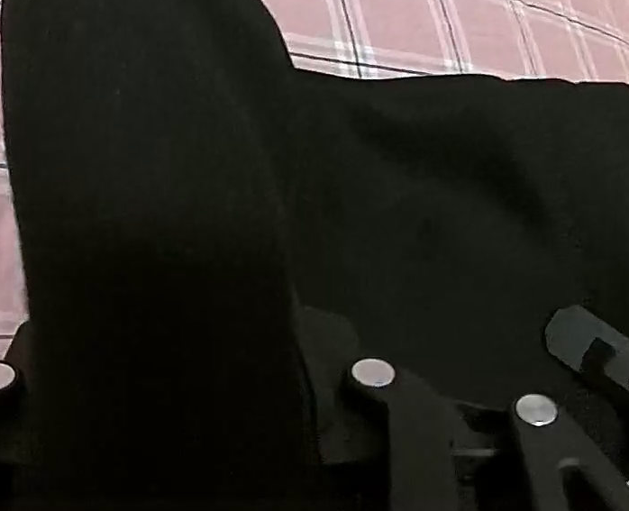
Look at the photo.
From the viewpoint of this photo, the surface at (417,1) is 33.9 cm away.
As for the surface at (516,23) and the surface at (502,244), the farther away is the surface at (516,23).
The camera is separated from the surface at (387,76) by 31.4 cm.
